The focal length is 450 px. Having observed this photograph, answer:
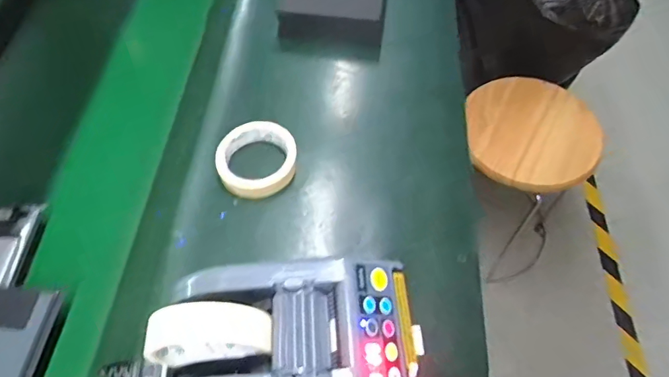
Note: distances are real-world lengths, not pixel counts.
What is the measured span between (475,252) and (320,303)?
227mm

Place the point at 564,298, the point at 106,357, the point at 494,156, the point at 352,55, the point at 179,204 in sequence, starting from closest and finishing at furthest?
1. the point at 106,357
2. the point at 179,204
3. the point at 352,55
4. the point at 494,156
5. the point at 564,298

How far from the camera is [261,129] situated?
1.873 ft

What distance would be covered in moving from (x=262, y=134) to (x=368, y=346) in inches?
12.96

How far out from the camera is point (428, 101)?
1.935 feet

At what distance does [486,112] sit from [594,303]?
60.6 cm

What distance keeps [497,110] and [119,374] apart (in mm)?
898

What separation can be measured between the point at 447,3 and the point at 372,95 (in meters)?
0.26

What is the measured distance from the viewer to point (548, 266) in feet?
4.12

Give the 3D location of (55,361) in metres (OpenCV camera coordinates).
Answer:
(-0.278, 0.172, 0.446)

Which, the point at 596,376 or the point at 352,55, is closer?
the point at 352,55

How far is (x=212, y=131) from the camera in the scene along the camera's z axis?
0.60 metres

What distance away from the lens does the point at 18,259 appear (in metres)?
0.48

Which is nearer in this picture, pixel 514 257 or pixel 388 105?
pixel 388 105

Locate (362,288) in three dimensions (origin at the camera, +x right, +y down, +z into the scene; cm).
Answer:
(2.2, 7.7, 35.0)

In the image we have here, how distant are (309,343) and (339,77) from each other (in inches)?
16.23

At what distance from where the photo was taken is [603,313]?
46.19 inches

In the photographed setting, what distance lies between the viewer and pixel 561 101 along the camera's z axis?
0.95 meters

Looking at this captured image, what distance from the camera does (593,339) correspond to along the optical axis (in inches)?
44.26

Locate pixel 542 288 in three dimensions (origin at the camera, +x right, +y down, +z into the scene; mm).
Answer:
(568, 273, 1229)

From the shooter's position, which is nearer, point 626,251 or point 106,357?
point 106,357

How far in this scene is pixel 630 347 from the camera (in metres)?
1.13

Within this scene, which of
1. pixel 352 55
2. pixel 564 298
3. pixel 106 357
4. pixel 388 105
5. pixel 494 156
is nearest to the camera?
pixel 106 357
